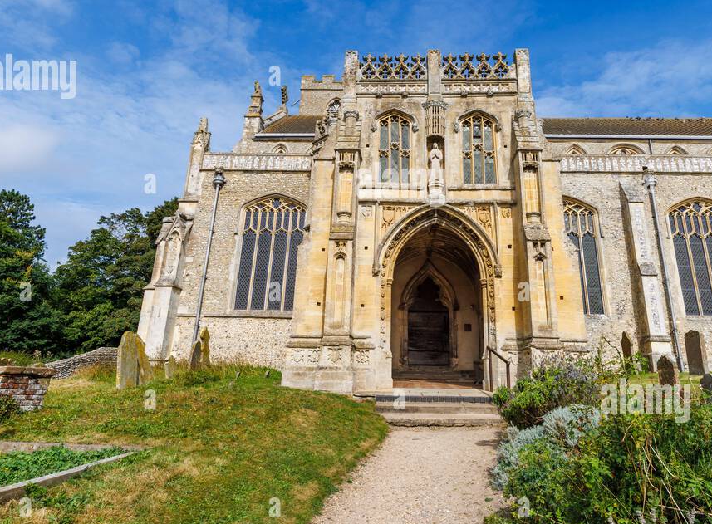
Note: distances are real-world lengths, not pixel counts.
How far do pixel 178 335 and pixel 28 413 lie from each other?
11.2m

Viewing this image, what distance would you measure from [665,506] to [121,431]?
7.44 metres

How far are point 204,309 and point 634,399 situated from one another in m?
17.7

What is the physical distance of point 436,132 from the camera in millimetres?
15606

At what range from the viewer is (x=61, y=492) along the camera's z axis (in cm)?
509

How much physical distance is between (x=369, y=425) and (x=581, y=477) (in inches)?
256

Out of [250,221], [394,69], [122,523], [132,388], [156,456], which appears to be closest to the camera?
[122,523]

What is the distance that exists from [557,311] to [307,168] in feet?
43.6

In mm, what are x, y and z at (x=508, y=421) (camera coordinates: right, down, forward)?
(3112, 3188, 9418)

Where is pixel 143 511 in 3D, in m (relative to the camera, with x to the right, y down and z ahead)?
(-1.99, 2.35, 4.88)

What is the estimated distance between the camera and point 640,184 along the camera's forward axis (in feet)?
64.3

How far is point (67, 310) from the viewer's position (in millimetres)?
32177

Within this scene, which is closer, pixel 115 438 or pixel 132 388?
pixel 115 438

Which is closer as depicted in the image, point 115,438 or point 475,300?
point 115,438

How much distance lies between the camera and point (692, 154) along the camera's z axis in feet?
79.5

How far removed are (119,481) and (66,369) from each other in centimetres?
1702

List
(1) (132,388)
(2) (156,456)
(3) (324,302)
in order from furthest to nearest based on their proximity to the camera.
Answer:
(3) (324,302) → (1) (132,388) → (2) (156,456)

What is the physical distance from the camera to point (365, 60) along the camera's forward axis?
1691cm

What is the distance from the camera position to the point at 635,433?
13.7 ft

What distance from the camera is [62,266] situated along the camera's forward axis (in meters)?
33.8

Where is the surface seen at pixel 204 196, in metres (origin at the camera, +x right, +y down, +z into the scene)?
(-6.78, -3.09, 21.79)

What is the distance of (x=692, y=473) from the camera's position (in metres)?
3.65

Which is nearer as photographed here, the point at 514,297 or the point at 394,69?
the point at 514,297
